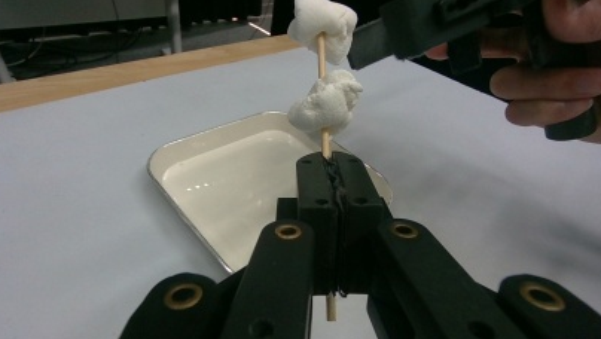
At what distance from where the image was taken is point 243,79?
15.83 inches

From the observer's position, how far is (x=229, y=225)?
0.23 meters

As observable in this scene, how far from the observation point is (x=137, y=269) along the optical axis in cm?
19.3

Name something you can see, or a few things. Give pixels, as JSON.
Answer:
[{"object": "thin wooden skewer", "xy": [323, 58]}]

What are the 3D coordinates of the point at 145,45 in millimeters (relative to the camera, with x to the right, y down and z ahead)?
(-906, -724, 1860)

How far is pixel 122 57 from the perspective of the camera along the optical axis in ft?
5.63

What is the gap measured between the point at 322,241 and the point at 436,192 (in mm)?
245

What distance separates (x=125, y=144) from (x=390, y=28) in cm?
23.8

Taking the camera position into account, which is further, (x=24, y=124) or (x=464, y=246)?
(x=24, y=124)

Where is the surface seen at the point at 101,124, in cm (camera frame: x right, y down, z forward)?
(-18.3, -4.2, 29.3)

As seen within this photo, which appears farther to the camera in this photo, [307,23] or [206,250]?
[206,250]

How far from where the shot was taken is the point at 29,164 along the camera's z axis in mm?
243

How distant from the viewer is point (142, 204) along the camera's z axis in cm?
23.1

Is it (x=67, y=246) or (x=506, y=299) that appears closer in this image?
(x=506, y=299)

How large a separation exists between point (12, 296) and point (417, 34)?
0.24 metres

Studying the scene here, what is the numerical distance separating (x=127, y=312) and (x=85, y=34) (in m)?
2.07

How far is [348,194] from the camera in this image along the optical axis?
0.08 metres

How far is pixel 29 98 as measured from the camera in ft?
1.10
